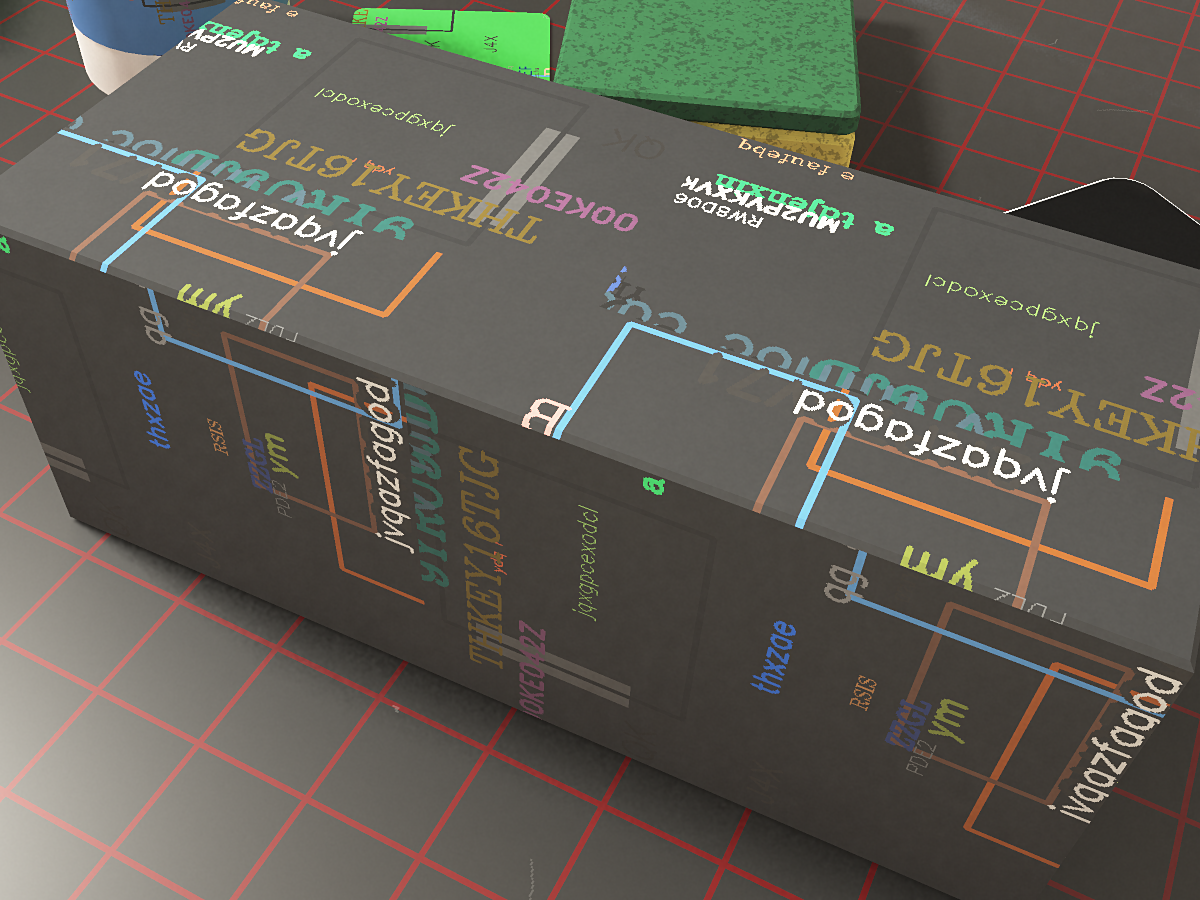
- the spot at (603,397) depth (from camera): 16.3 cm
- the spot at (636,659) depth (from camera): 18.4 cm
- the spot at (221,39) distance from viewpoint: 21.6 cm
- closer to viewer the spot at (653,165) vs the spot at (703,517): the spot at (703,517)
